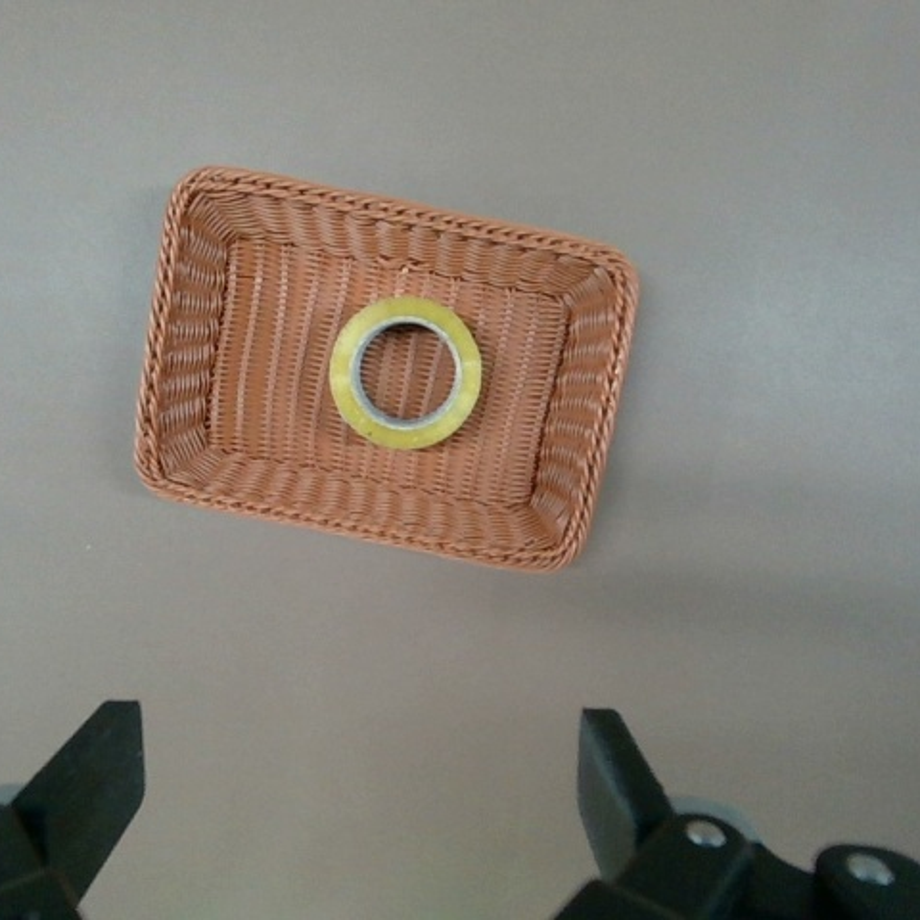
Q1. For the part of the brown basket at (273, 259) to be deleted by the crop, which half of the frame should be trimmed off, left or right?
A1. left

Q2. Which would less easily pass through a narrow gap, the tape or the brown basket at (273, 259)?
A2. the brown basket

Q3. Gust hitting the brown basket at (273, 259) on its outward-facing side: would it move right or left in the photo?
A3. right

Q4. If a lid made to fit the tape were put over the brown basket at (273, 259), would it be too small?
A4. yes

